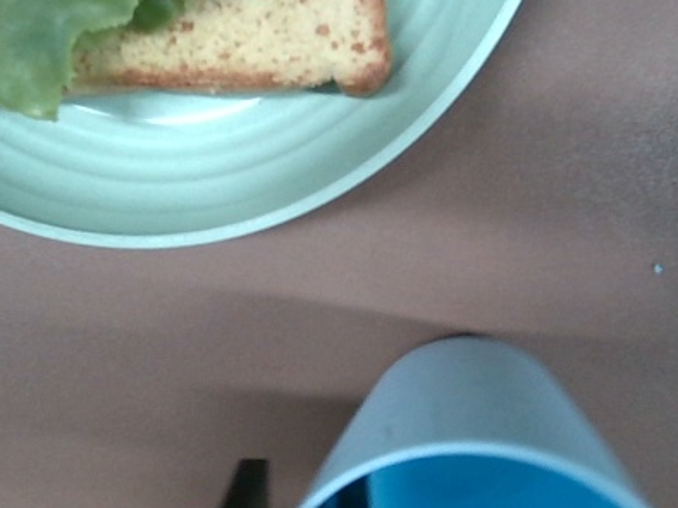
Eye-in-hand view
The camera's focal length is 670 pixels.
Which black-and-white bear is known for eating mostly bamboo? The giant panda
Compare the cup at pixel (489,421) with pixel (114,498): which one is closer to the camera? cup at pixel (489,421)
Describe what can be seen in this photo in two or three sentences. A pale green plate with a ridged surface sits at the upper left, holding a slice of something bread-like and a piece of leafy green. Below it on a brownish surface is a pale cup with a blue interior, partly cut off by the bottom edge. A blurry dark object also pokes in at the bottom.
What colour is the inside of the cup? The inside of the cup is bright blue.
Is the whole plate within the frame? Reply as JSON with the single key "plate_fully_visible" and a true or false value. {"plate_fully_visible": false}
